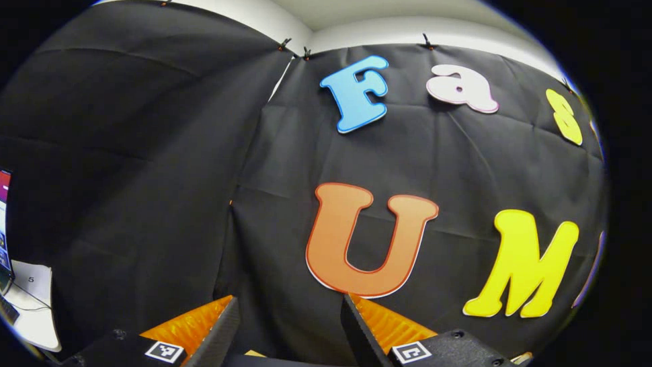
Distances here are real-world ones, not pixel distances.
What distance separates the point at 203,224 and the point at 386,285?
1.790ft

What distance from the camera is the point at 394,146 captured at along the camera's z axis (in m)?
0.542

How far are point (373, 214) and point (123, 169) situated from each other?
700mm

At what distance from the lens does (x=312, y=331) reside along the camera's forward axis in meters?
0.412

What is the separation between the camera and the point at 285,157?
2.088 feet

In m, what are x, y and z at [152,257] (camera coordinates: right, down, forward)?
(-0.501, 0.231, 0.434)

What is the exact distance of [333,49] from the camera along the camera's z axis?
2.481 ft

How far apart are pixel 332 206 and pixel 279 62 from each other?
74.4cm

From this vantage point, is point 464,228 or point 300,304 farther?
point 300,304

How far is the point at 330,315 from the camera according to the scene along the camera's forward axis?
411mm

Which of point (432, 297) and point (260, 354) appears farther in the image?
point (260, 354)

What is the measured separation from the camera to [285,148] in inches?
25.63

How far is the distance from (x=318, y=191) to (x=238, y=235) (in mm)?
278

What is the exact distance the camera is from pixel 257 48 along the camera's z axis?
69.8cm

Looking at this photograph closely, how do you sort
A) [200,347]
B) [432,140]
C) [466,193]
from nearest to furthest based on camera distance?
[200,347] < [466,193] < [432,140]

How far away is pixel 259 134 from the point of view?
27.44 inches

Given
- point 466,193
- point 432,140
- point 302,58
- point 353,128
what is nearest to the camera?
point 466,193

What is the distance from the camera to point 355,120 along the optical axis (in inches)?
24.28

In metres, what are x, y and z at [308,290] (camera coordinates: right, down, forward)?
(-0.037, 0.290, 0.453)

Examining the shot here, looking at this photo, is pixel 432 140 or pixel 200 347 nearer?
pixel 200 347

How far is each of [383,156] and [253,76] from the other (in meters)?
0.596

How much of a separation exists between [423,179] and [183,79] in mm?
786

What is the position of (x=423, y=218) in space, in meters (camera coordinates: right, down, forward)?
(0.223, 0.082, 0.445)
